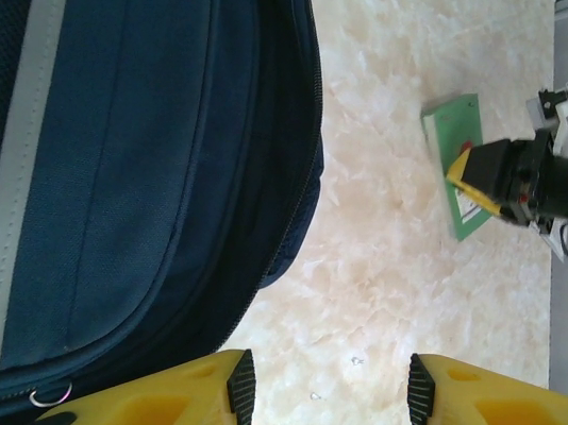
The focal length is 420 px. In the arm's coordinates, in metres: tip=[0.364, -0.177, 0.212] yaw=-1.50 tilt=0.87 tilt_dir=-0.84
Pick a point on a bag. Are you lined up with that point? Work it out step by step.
Bag: pixel (173, 253)
Spot straight below the gripper: (151, 308)
Gap right in the image ≈ 0.005 m
Gap up in the image ≈ 0.024 m
Image right, in the arm's axes = (cos(yaw), sin(yaw)) = (cos(-1.50), sin(-1.50)) = (0.071, -0.997)
Image up, in the arm's axes = (-sin(yaw), cos(yaw)) = (0.997, 0.071)
Move = gap right × image right + gap up × image up = 0.005 × (0.071, -0.997) + 0.024 × (0.997, 0.071) = (0.024, -0.003) m
Goal = tip + move = (0.364, -0.177) + (0.024, -0.003) = (0.388, -0.180) m
Length of the move = √(0.024² + (-0.003)²) = 0.024 m
Lined up (within 0.02 m)? 0.024 ≥ 0.02, so no
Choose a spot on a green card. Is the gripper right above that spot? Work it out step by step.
Green card: pixel (453, 131)
Spot straight below the gripper: (151, 308)
Gap right in the image ≈ 0.354 m
Gap up in the image ≈ 0.147 m
Image right, in the arm's axes = (cos(yaw), sin(yaw)) = (cos(-1.50), sin(-1.50)) = (0.071, -0.997)
Image up, in the arm's axes = (-sin(yaw), cos(yaw)) = (0.997, 0.071)
Move = gap right × image right + gap up × image up = 0.354 × (0.071, -0.997) + 0.147 × (0.997, 0.071) = (0.172, -0.343) m
Goal = tip + move = (0.364, -0.177) + (0.172, -0.343) = (0.536, -0.520) m
Length of the move = √(0.172² + (-0.343)²) = 0.384 m
Lined up (within 0.02 m)? 0.384 ≥ 0.02, so no
